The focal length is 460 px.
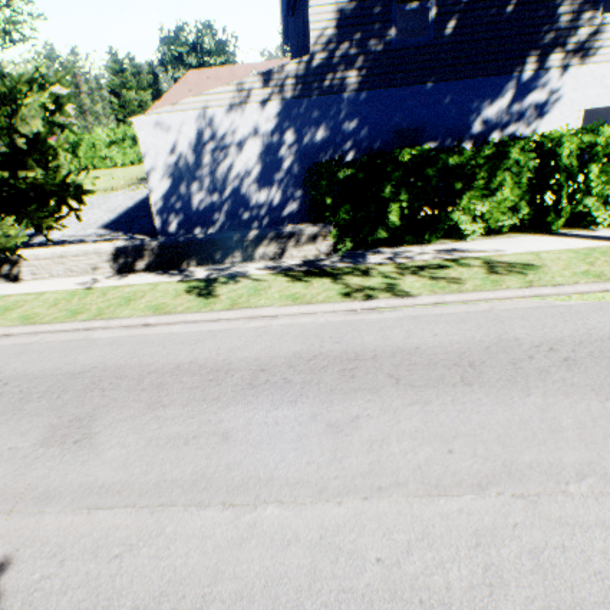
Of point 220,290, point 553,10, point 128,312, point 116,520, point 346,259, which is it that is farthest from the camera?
point 553,10

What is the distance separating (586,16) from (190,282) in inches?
468

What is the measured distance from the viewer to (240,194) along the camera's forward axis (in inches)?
545

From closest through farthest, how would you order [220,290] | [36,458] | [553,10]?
[36,458], [220,290], [553,10]

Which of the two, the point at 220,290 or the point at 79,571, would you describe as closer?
the point at 79,571

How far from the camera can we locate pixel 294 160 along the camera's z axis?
13590mm

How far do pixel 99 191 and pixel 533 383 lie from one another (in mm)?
25493

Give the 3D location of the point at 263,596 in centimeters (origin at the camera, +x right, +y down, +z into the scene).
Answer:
(-33, 227, 344)

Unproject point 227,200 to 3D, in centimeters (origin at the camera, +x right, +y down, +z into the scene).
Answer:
(-241, -314, 1389)

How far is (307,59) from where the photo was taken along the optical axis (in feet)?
41.5

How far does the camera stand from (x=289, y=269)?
10376 mm

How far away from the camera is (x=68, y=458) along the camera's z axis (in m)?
4.94

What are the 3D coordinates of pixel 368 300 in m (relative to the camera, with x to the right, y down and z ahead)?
(1.08, -0.06, 8.45)

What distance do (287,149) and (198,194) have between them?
9.58 ft

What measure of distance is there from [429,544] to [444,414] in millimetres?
1869

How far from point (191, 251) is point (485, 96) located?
29.5ft

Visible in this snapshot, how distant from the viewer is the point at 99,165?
37.3 metres

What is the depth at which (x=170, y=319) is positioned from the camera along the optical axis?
8.24 meters

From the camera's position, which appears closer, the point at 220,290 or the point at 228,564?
the point at 228,564

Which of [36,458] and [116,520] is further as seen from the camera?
[36,458]

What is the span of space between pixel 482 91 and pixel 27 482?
1384cm

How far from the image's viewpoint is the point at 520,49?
42.5 feet

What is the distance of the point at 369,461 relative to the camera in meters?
4.80
